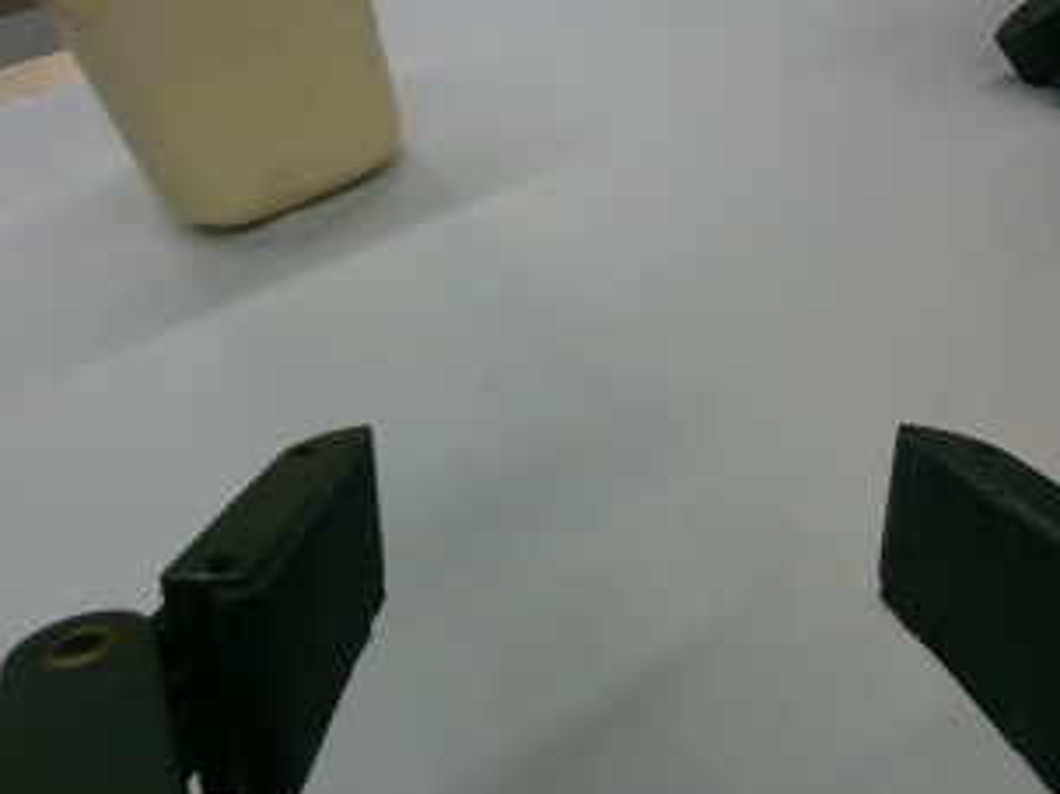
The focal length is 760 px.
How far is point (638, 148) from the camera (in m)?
0.263
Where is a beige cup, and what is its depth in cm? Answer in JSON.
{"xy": [243, 89], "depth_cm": 21.2}
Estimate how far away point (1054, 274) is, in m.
0.210
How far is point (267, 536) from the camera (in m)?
0.074
